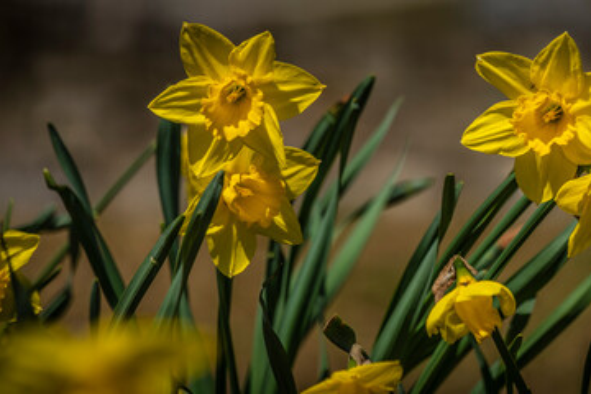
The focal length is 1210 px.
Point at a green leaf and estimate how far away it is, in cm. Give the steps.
Position in the image: (191, 247)
Edges: (161, 322), (220, 171)
Size in the image = sqrt((220 - 161)^2 + (322 - 171)^2) = 162 px
Actual size: about 8.0 cm
Distance = focal length * actual size / size in the image = 1210 * 8.0 / 162 = 59.8 cm
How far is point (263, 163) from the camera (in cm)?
62.9
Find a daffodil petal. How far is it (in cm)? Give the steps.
Position in the image: (494, 132)
Edges: (463, 133), (522, 138)
Size in the image = sqrt((522 - 463)^2 + (138 - 133)^2) = 59 px
Actual size: about 3.1 cm
Distance = focal length * actual size / size in the image = 1210 * 3.1 / 59 = 63.6 cm
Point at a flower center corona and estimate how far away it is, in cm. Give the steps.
Position in the image: (233, 107)
Edges: (214, 135), (251, 79)
Size in the image = sqrt((251 - 214)^2 + (135 - 79)^2) = 67 px
Actual size: about 3.5 cm
Distance = focal length * actual size / size in the image = 1210 * 3.5 / 67 = 63.2 cm
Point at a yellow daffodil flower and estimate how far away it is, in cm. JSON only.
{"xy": [583, 184], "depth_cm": 59.0}
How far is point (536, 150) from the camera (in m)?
0.615
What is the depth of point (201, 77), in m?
0.635
